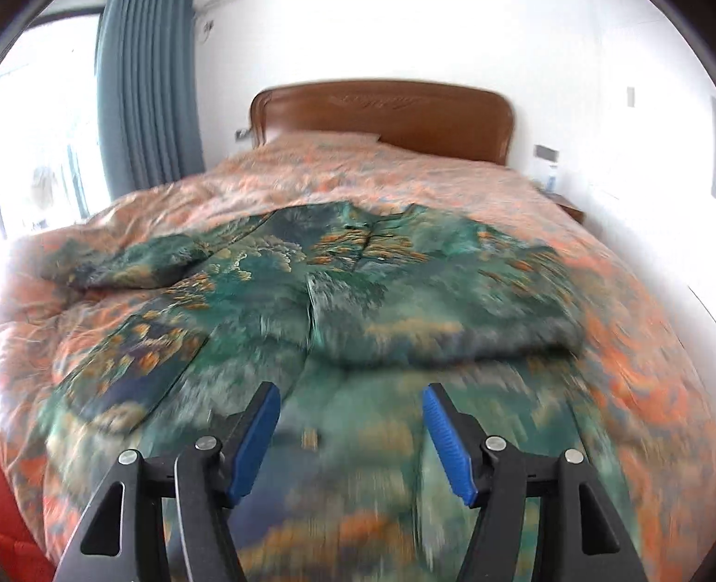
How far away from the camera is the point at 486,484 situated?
0.058m

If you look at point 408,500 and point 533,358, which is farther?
point 533,358

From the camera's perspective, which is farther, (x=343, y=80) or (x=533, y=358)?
(x=343, y=80)

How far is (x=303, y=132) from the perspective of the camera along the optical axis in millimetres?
1607

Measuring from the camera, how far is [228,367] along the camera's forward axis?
222mm

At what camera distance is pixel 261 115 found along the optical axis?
1.732 meters

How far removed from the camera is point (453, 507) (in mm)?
127

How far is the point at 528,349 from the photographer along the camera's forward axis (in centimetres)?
23.5

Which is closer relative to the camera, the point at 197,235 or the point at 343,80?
the point at 197,235

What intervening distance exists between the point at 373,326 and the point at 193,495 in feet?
0.674

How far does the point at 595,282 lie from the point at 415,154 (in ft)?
4.306

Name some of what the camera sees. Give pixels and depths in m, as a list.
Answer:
- folded sleeve (425, 324): 0.245 m
- jacket (355, 291): 0.298 m

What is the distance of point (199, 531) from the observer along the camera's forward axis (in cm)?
3.8

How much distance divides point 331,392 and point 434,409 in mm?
118

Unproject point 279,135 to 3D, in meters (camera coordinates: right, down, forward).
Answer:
(-0.541, -1.102, 1.757)

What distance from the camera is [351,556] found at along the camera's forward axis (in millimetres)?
104

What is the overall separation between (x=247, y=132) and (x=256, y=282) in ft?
7.140

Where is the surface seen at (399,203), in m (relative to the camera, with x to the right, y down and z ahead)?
(0.091, -0.192, 0.608)
